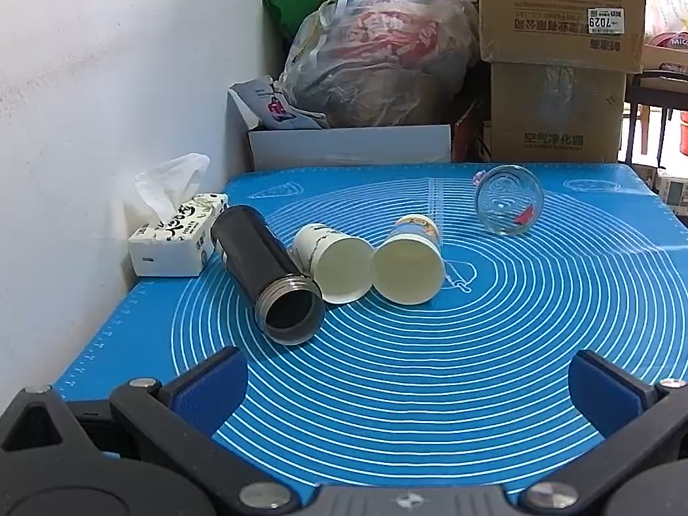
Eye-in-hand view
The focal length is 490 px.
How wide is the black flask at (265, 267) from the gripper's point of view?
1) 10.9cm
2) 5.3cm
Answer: 2
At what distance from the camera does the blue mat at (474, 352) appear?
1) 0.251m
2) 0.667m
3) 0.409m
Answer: 3
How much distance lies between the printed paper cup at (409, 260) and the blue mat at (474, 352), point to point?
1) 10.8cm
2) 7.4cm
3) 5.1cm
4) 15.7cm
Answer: 1
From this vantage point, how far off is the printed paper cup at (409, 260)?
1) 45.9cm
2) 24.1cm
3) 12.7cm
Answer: 1
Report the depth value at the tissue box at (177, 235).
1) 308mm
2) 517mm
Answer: 2
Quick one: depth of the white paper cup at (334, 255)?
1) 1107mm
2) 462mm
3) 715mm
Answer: 2
